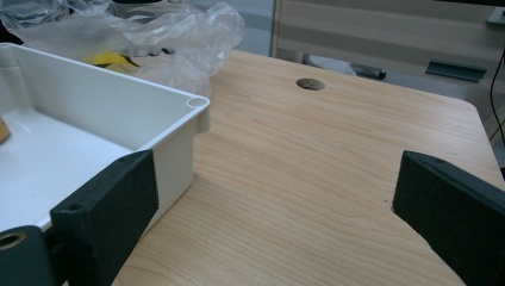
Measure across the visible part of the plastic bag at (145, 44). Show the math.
Real size ≈ 25.8 cm
Opposite edges: (17, 36), (230, 50)
Size in pixels = √((230 − 17)² + (50 − 36)²) = 213 px
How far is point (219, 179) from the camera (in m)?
0.256
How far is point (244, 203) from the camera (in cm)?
23.3
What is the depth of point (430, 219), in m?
0.079
